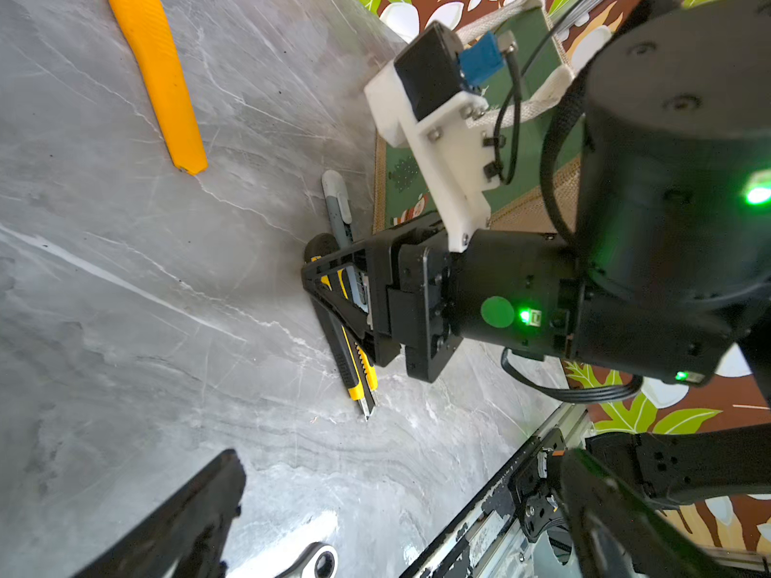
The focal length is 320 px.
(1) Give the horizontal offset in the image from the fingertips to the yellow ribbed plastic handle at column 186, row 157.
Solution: 15.8cm to the left.
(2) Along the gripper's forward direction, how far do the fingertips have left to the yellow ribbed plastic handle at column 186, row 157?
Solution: 19.1cm.
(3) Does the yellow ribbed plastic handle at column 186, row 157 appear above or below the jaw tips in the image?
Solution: Above.
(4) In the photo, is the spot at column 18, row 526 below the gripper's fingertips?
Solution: Yes.
